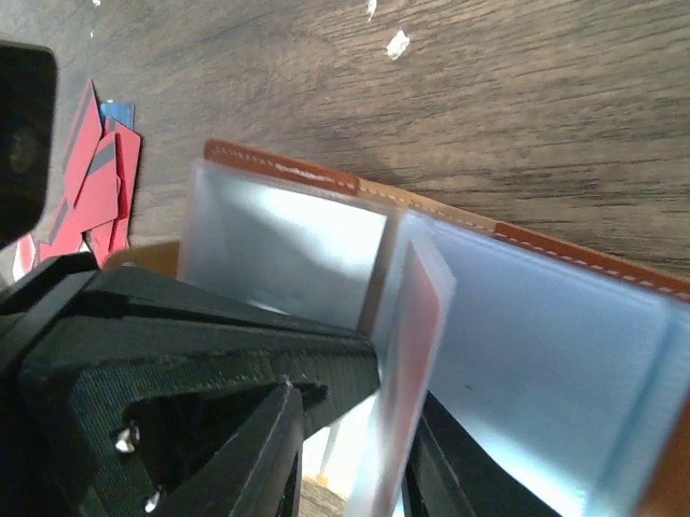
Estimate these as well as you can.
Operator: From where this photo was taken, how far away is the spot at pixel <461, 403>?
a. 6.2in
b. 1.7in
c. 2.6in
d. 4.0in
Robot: d
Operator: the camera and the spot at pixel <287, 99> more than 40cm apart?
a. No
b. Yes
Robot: a
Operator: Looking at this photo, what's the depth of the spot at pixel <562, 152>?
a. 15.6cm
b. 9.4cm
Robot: b
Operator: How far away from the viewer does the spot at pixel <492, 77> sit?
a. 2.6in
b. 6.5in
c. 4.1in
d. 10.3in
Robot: c
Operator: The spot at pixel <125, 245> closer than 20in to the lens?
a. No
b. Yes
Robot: b
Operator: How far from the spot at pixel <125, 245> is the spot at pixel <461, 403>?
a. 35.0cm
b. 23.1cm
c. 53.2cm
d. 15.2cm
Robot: b
